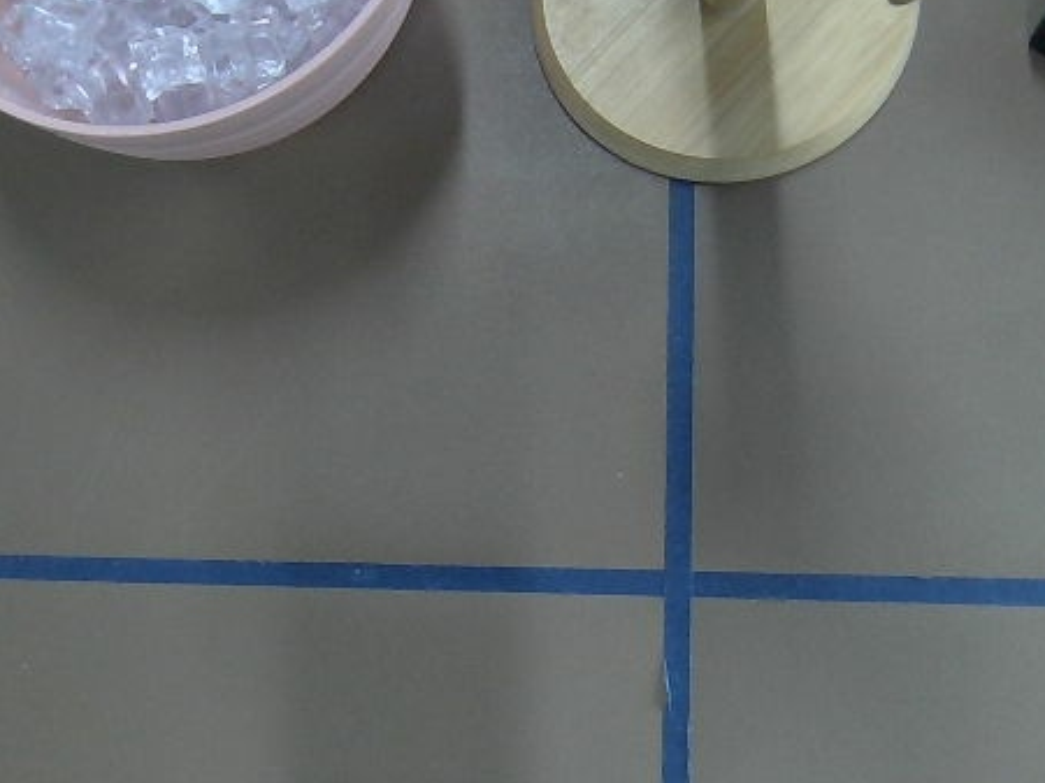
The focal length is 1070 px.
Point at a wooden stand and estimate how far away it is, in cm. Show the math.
Position in the image: (721, 45)
Endpoints: (539, 46), (911, 46)
Size in the image = 911 - 539 = 372 px
Real size ≈ 14.3 cm
Depth = focal length * real size / size in the image = 1070 * 14.3 / 372 = 41.1 cm
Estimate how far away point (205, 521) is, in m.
0.43
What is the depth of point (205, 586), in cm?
42.6
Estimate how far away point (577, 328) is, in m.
0.42
